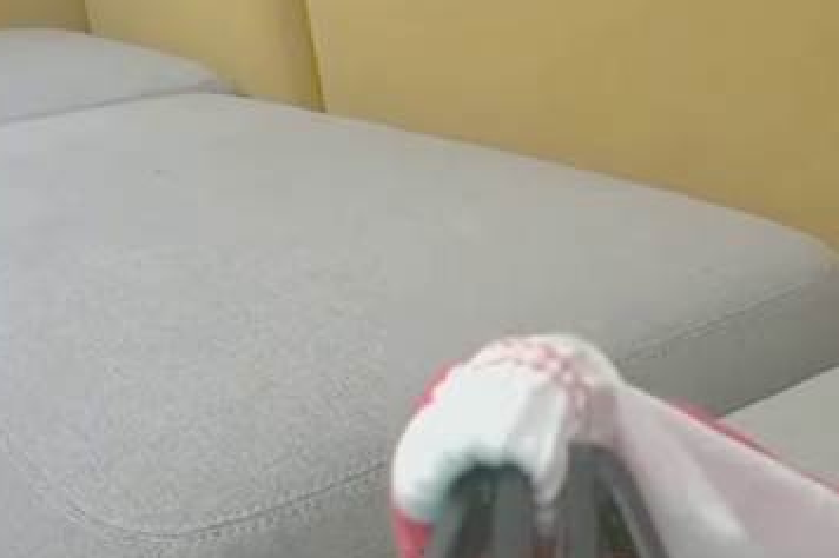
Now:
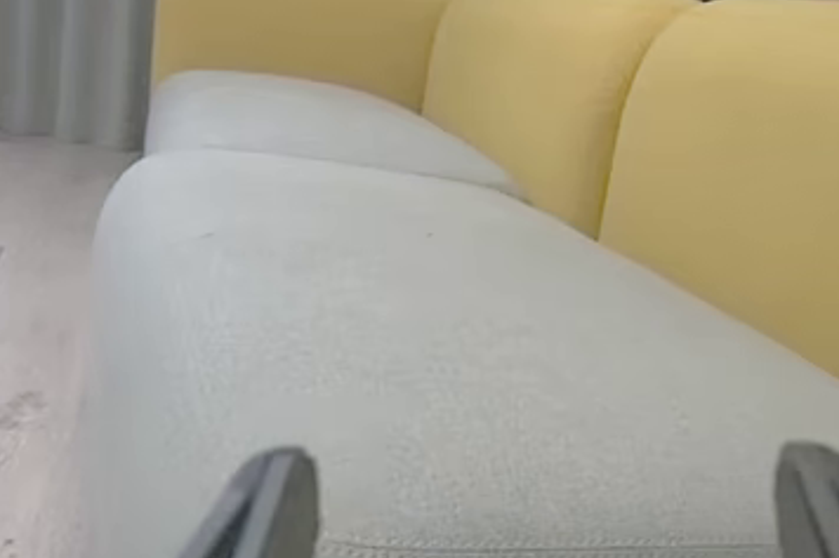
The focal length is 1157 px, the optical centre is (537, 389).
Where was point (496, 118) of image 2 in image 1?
[172, 14]
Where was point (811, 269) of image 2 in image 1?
[543, 74]
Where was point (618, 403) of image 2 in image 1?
[414, 283]
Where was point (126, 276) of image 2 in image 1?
out of view
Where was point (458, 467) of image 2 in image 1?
[287, 408]
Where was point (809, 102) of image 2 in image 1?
out of view
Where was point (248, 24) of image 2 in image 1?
out of view
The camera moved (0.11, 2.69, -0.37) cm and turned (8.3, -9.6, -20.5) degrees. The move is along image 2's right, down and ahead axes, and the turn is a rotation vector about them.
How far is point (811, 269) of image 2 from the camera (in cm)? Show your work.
In image 1: (543, 74)
Lens distortion: small
Corrected for the turn = (543, 74) rotated by (-8.3, 9.6, 20.5) degrees = (813, 296)
Shift in y = 296 − 269 = 27 px
Pixels from centre = 296 − 389 = -93 px
Depth = (focal length × move down − pixels from centre × move ahead) / shift = (1157 × 2.69 − (-93) × (-0.37)) / 27 = (3112.33 − 34.41) / 27 = 3077.92 / 27 = 114.0 cm
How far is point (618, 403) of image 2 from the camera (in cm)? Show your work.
In image 1: (414, 283)
Lens distortion: small
Corrected for the turn = (414, 283) rotated by (-8.3, 9.6, 20.5) degrees = (620, 446)
Shift in y = 446 − 403 = 43 px
Pixels from centre = 446 − 389 = 57 px
Depth = (focal length × move down − pixels from centre × move ahead) / shift = (1157 × 2.69 − 57 × (-0.37)) / 43 = (3112.33 − (-21.09)) / 43 = 3133.42 / 43 = 72.9 cm
